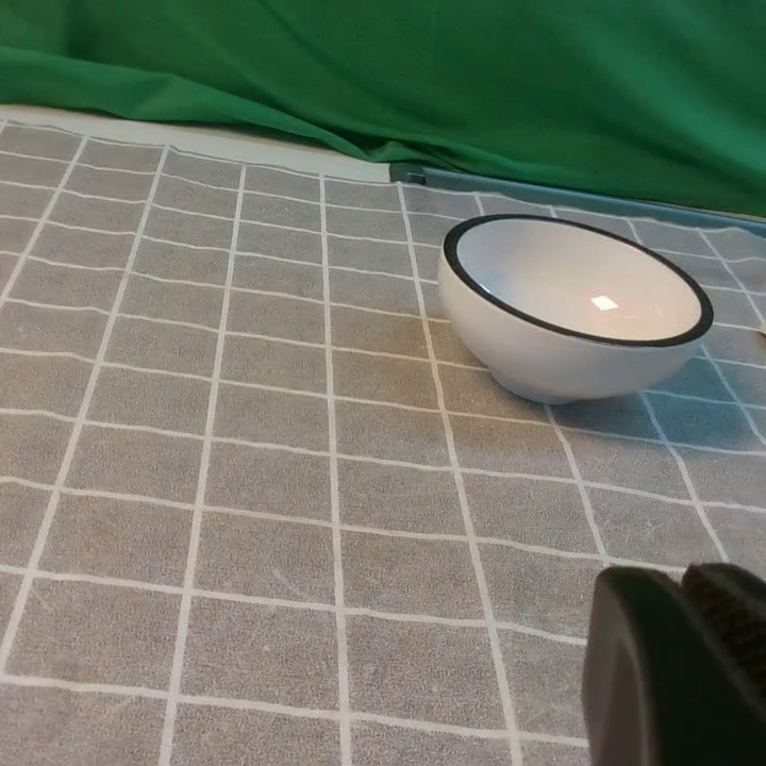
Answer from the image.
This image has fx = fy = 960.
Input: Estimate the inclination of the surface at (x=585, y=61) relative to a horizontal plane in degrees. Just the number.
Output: 90
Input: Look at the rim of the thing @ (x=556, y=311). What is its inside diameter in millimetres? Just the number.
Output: 104
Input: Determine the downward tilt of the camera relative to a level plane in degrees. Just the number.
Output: 33
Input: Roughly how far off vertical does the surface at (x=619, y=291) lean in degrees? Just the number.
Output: 41
